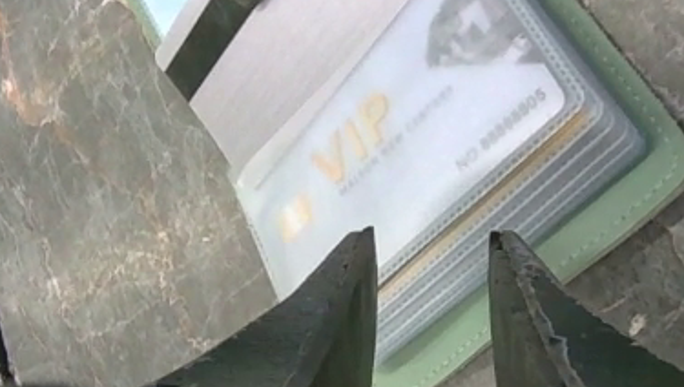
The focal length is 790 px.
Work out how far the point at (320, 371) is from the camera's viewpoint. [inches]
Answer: 3.3 inches.
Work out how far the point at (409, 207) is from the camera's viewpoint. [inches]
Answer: 7.0 inches.
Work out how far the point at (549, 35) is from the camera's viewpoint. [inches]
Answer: 6.3 inches.
